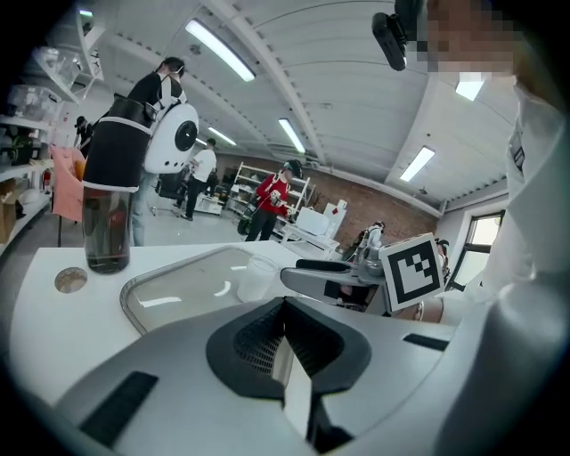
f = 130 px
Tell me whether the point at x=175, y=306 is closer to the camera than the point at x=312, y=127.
Yes.

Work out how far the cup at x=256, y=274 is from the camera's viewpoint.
23 centimetres.

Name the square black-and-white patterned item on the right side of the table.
A fiducial marker

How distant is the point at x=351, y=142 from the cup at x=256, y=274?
349 centimetres.

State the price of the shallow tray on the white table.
Can't tell from the photo

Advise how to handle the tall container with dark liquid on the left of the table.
Grip it gently around its side and keep it upright so that nothing spills.

